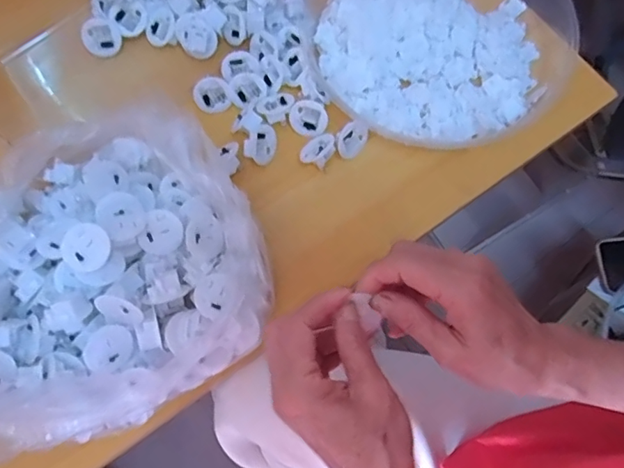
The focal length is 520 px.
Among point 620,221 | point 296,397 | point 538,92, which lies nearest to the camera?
point 296,397

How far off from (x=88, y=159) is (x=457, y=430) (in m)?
0.36

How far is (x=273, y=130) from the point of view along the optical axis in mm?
442

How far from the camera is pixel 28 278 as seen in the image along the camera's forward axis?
14.68 inches

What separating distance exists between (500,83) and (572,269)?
576 mm

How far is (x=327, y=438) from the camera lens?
27.4 centimetres

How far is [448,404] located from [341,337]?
16.1 centimetres

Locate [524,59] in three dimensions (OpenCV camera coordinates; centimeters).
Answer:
(19.3, -15.9, 47.0)

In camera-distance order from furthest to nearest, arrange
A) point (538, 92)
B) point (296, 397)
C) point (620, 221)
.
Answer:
point (620, 221), point (538, 92), point (296, 397)

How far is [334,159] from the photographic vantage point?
453 mm

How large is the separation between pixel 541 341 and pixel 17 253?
0.35 meters

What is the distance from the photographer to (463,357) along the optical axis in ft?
0.96

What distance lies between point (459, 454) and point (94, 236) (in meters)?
0.30

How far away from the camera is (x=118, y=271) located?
0.37 metres

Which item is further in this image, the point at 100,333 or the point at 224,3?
the point at 224,3

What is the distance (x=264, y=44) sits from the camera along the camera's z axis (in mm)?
467

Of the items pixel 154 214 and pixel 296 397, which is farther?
pixel 154 214

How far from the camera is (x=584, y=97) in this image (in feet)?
1.49

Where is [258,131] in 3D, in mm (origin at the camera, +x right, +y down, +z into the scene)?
(-44, -85, 437)

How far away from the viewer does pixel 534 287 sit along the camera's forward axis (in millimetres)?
919

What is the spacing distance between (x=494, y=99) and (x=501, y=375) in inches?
10.14

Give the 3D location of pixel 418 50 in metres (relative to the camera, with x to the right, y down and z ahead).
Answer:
(0.095, -0.163, 0.462)

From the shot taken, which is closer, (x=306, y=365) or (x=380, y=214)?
(x=306, y=365)
